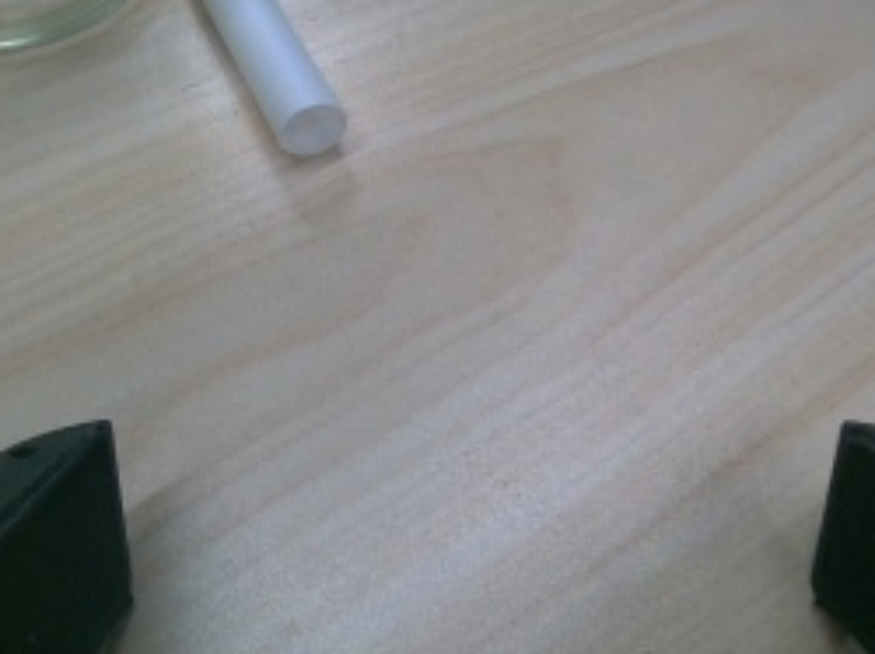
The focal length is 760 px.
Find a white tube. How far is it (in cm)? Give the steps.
Location: (302, 110)
Edges: (246, 77), (301, 46)
Apparent span = √((301 - 246)² + (77 - 46)²) = 63 px
Actual span ≈ 1.1 cm
Distance = focal length × actual span / apparent span = 760 × 1.1 / 63 = 13.3 cm
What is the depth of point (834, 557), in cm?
8.5
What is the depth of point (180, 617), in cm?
9.6
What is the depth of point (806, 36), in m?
0.15
